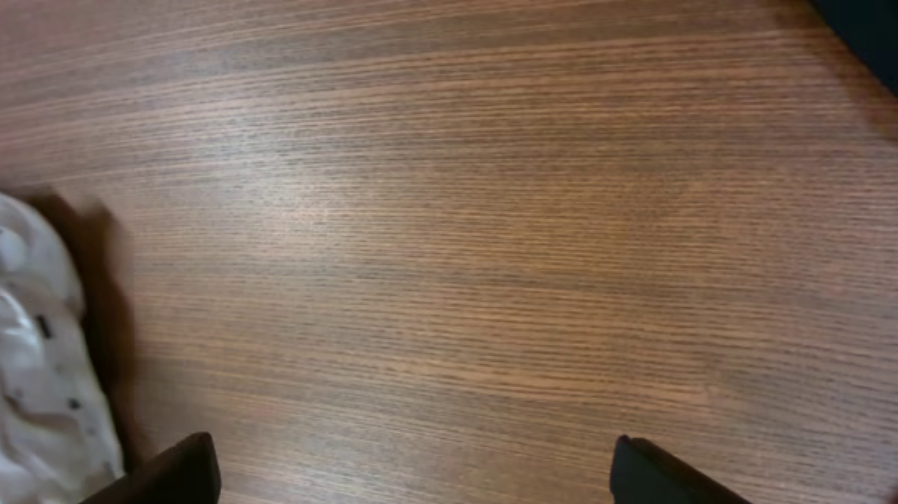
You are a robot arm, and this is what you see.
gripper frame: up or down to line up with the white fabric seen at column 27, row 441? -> down
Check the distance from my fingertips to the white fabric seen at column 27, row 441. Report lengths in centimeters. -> 27.6 centimeters
